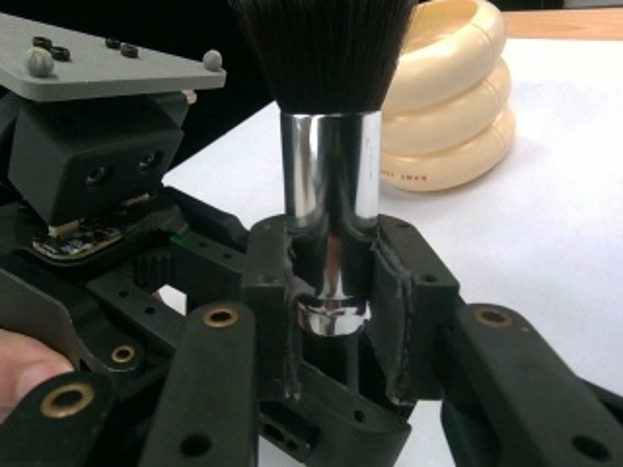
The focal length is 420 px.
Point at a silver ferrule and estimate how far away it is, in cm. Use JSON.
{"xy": [328, 141], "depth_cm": 8.1}
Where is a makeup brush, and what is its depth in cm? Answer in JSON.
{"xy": [326, 43], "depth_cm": 7.4}
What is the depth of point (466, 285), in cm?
23.1
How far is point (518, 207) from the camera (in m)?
0.254
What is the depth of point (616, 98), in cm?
28.8
